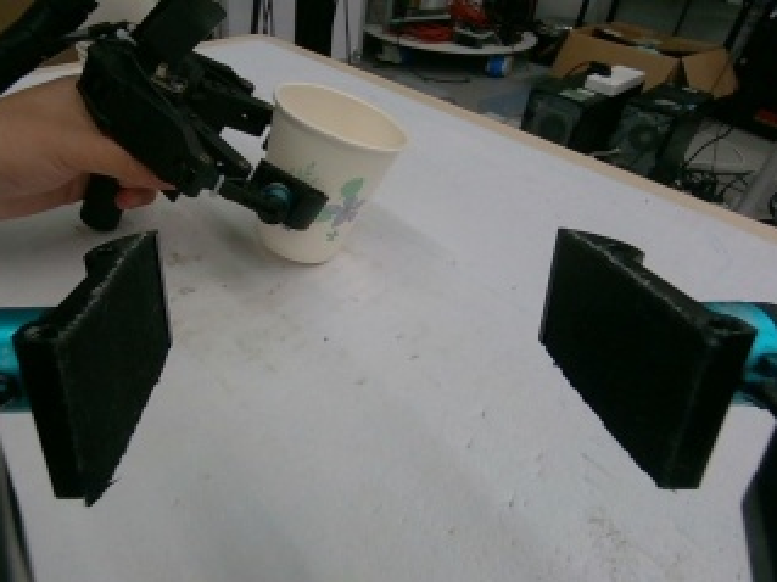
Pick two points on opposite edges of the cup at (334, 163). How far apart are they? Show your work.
Physical size ~ 9.8 cm
Opposite edges: (322, 262), (343, 93)
Apparent size = sqrt((343 - 322)**2 + (262 - 93)**2) = 170 px
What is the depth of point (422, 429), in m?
0.226
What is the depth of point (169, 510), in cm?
19.3
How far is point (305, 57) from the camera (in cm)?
64.6
